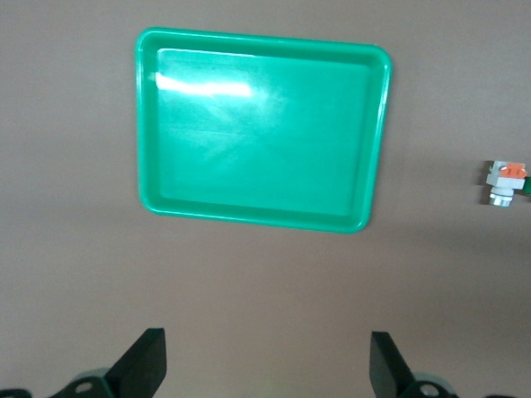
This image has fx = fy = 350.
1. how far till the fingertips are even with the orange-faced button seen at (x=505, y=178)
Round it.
32 centimetres.
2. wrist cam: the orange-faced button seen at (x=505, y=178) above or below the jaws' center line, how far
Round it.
Up by 9 centimetres.
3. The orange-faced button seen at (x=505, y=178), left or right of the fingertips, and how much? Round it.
Right by 30 centimetres.
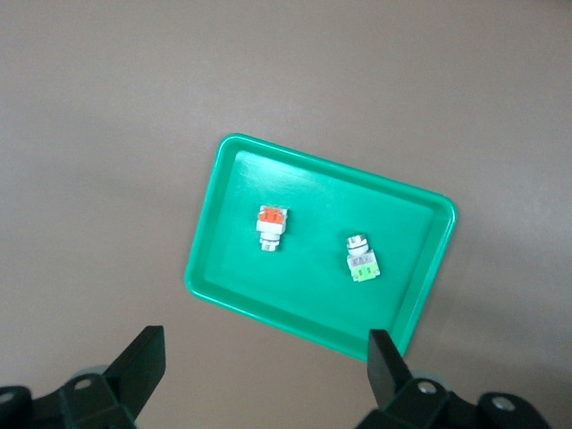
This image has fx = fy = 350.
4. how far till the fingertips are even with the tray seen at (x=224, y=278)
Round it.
37 centimetres.
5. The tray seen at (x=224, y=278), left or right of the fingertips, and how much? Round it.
Left by 9 centimetres.
